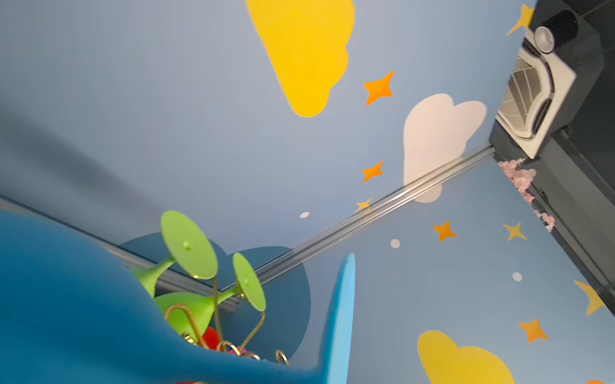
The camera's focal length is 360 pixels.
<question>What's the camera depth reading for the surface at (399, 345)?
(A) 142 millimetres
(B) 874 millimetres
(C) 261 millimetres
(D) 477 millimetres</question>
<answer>(B)</answer>
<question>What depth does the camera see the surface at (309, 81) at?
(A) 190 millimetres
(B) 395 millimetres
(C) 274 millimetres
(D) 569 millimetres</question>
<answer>(D)</answer>
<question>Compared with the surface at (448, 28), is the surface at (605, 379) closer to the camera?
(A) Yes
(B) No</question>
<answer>(B)</answer>
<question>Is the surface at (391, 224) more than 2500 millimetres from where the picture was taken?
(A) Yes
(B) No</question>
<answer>(B)</answer>
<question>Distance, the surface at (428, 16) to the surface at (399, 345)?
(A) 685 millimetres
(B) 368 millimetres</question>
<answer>(A)</answer>
